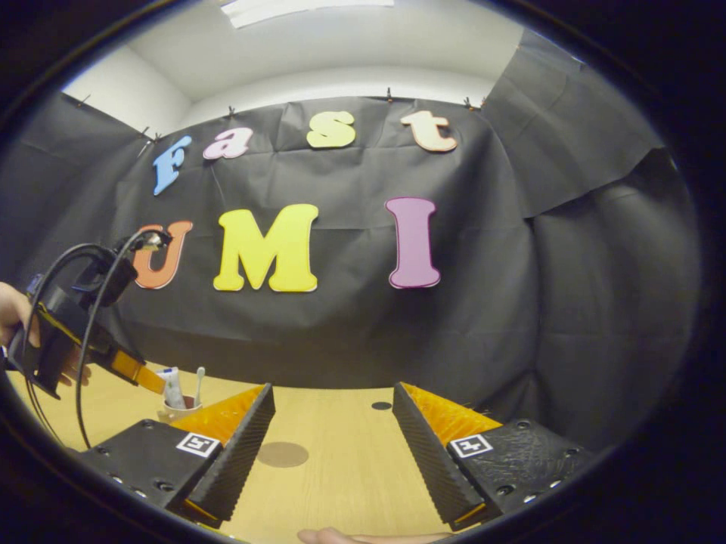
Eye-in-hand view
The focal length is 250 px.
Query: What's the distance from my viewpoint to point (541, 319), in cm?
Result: 63.0
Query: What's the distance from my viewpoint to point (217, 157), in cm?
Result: 84.3
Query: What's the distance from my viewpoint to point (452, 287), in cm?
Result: 71.4
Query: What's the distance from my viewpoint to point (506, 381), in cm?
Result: 63.7
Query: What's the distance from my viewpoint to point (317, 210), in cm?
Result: 78.4
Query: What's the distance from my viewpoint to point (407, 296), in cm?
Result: 71.3
